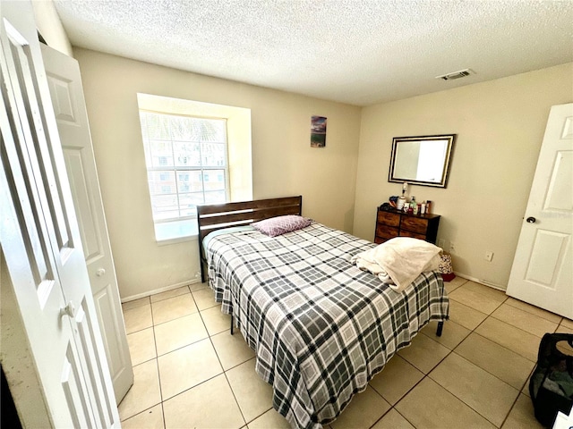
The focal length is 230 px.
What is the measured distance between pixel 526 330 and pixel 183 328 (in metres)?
3.11

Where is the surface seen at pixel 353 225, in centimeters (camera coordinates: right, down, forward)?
(128, 21, 433)

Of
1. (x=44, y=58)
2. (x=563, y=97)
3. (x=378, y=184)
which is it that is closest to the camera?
(x=44, y=58)

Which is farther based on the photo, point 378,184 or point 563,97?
point 378,184

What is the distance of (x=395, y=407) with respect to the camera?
1.41 m

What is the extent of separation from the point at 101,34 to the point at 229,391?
2.72 metres

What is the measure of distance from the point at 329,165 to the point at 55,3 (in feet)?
10.5

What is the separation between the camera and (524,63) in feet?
6.84

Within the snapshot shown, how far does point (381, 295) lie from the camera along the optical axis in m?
1.45

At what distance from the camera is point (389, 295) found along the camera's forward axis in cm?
147

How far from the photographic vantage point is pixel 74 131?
1.09m

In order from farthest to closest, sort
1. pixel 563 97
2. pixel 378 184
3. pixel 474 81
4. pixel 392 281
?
pixel 378 184 > pixel 474 81 > pixel 563 97 > pixel 392 281

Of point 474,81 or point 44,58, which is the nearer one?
point 44,58

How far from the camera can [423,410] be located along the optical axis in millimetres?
1393

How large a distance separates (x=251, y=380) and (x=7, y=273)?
5.17 ft

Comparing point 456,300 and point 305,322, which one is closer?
point 305,322

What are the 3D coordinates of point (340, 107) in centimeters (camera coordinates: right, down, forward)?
(86, -171, 360)

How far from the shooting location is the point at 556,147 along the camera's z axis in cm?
213

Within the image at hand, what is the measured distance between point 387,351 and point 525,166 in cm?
255

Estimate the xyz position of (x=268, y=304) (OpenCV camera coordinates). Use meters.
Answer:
(-0.11, 0.55, 1.37)

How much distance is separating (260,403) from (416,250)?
150cm

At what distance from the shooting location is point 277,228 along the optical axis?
103 inches

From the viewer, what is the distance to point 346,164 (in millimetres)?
3924
